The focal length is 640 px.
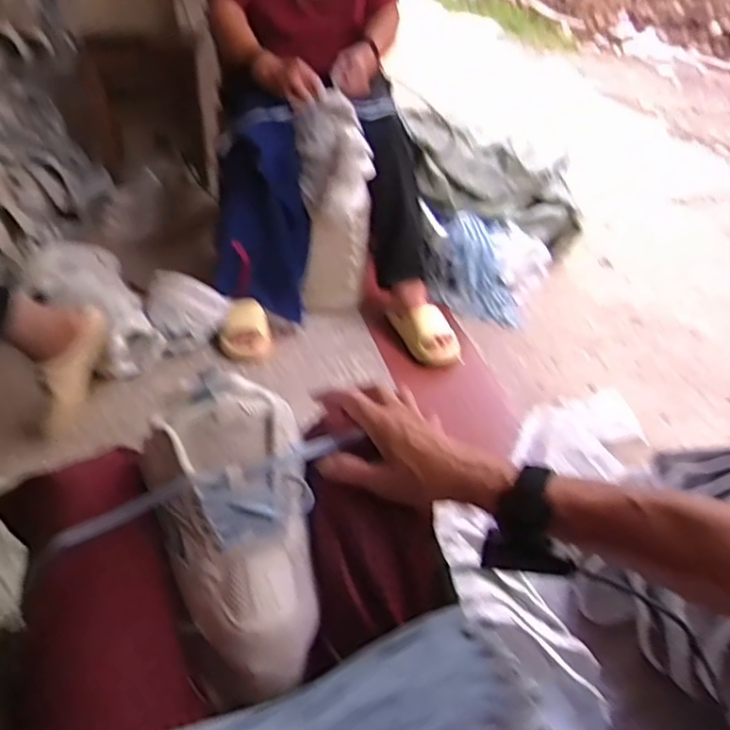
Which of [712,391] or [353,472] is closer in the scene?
[353,472]

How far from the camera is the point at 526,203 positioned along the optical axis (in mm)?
1673

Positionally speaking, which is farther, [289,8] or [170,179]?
[170,179]

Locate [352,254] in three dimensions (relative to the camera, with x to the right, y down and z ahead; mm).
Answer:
(-28, -243, 1401)

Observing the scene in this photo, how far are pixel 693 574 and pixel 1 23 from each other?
1841mm

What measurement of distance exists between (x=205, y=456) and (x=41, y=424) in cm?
83.1

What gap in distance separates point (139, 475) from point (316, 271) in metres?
0.92

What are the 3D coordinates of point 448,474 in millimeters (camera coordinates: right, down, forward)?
(61, 81, 468)

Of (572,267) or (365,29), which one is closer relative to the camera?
(365,29)

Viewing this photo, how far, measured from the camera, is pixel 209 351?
1370 millimetres

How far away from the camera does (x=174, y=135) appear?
194.4 centimetres

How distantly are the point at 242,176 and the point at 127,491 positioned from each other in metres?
0.91

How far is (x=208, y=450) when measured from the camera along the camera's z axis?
495 millimetres

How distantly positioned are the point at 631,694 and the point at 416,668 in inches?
19.97

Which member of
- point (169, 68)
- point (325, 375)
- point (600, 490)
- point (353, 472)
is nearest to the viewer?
point (600, 490)

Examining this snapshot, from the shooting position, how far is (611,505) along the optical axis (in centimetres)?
41.3

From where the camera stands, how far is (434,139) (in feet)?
5.36

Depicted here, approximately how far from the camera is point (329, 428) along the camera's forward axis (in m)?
0.57

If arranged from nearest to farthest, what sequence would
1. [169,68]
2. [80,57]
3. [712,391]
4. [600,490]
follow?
[600,490] < [712,391] < [80,57] < [169,68]

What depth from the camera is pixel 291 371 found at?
1348 mm

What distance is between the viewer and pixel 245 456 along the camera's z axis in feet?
1.63

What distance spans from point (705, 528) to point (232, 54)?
126.0 cm

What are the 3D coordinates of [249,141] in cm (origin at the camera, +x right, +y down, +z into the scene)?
(-22.8, -44.1, 125.8)
